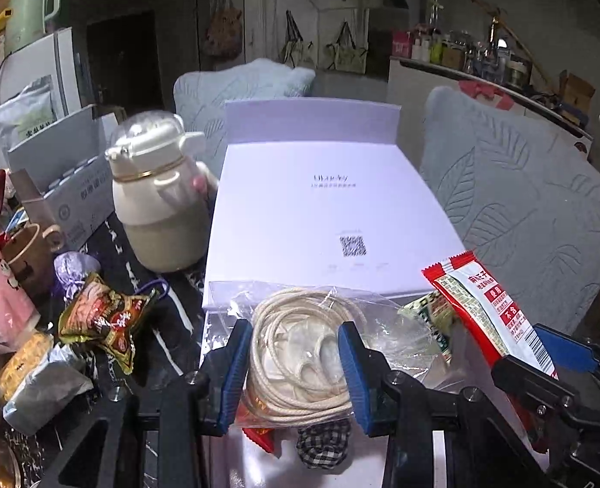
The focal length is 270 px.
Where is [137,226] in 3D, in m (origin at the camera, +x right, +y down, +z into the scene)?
(-0.150, -0.018, 0.212)

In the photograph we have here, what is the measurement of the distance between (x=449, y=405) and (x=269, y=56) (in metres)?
1.891

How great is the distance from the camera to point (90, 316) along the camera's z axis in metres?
0.169

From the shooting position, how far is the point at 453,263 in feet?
0.467

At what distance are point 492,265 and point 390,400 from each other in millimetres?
390

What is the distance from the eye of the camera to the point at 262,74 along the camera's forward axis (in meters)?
0.403

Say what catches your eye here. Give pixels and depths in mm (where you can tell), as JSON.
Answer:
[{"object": "red snack packet", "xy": [259, 432]}, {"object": "cream jug", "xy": [155, 208], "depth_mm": 205}, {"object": "red-and-white snack pouch", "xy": [488, 306], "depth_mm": 118}, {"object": "open lavender box", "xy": [311, 208], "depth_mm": 229}, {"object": "green packet", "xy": [427, 311], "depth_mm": 155}]

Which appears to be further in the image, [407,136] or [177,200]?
[407,136]

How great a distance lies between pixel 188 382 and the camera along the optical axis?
2.79 inches

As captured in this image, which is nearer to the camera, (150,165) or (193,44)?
(150,165)

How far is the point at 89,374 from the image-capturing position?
164 millimetres

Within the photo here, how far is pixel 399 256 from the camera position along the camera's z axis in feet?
0.652

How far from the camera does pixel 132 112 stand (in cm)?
258.5

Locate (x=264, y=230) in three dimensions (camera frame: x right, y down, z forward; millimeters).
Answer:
(-28, -11, 210)

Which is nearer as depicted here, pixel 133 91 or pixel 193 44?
pixel 193 44

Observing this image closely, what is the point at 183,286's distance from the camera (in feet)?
0.837

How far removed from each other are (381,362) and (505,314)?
9.5cm

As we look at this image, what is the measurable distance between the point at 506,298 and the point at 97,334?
310 mm
